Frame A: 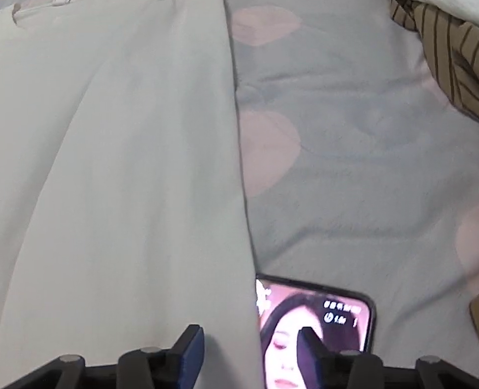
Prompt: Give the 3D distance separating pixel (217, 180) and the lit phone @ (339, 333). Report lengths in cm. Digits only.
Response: 11.1

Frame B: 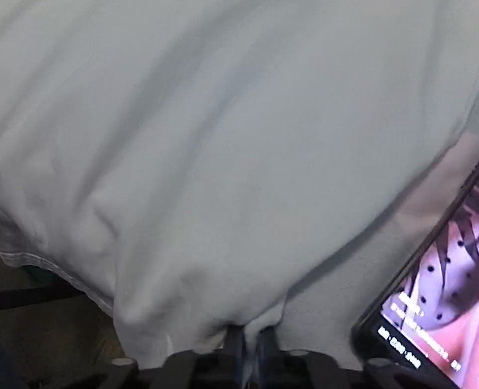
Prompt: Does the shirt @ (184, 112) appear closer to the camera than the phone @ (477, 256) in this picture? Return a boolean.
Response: false

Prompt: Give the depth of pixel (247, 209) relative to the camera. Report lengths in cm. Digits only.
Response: 16.3

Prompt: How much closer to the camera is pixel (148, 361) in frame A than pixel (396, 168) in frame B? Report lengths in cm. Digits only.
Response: 6.9

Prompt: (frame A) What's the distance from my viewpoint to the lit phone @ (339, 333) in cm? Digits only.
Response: 16.5

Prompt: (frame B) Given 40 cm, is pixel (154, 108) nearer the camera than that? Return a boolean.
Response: true

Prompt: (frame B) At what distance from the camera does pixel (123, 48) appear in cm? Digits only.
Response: 19.4

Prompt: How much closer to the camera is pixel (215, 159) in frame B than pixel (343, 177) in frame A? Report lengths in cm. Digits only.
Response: 4.2

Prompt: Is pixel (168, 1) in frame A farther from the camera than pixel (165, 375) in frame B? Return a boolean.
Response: true

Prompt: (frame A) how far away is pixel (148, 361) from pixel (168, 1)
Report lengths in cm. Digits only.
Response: 36.6

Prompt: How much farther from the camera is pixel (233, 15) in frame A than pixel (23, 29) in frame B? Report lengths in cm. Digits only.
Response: 10.6

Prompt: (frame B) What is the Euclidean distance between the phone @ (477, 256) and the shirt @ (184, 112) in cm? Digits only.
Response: 15.6

